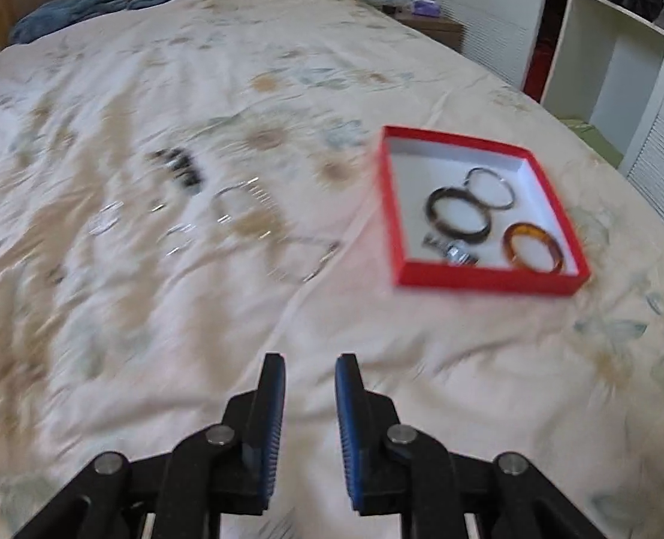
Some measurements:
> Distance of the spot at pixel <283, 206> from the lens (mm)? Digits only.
373
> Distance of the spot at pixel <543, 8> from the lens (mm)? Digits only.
1068
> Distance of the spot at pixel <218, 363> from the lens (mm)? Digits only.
263
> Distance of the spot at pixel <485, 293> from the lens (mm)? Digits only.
319
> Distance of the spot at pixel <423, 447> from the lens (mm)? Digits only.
75
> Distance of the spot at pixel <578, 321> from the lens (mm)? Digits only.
300
